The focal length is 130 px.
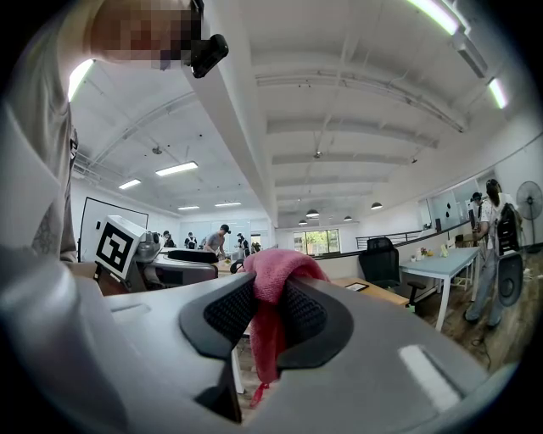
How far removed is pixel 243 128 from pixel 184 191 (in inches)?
213.38

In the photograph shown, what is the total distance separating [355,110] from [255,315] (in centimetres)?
351.1

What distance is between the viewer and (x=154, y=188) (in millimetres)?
4475

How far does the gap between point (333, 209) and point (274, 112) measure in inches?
226.45

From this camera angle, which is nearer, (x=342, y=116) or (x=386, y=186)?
(x=342, y=116)

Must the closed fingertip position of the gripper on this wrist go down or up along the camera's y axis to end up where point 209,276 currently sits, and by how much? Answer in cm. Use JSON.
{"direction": "down", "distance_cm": 3.3}

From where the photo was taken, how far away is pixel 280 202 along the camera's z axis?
622.9 cm

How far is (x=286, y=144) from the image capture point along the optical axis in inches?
126.99

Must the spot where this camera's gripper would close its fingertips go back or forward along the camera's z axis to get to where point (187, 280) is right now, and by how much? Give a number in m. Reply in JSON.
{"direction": "forward", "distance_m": 0.033}

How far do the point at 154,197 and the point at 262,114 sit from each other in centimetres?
620.5

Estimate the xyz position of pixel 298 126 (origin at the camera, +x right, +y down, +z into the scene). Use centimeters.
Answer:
(62.7, -193.9, 252.2)

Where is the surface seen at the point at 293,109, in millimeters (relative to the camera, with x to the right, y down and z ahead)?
(491, -2139, 2206)

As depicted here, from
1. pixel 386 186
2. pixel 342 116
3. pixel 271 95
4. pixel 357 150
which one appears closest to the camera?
pixel 271 95

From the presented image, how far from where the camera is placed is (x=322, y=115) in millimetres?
2294

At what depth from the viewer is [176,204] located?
593.9cm

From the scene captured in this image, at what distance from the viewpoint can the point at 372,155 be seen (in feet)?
11.695

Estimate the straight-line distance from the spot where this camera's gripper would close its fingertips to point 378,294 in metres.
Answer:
1.160

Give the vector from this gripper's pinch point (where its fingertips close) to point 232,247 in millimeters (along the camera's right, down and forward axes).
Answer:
(-1784, 1571, 5840)

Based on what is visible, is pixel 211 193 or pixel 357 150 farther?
pixel 211 193

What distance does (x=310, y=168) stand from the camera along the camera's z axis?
4.164m

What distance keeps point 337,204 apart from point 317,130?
15.946ft

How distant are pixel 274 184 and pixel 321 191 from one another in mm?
2337

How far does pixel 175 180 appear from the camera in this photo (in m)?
4.209

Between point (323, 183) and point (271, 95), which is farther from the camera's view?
point (323, 183)

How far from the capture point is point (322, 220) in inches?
254.17

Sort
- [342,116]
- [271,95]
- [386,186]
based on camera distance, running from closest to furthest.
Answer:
[271,95]
[342,116]
[386,186]

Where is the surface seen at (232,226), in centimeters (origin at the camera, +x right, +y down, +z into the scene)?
(-188.2, 66.2, 619.0)
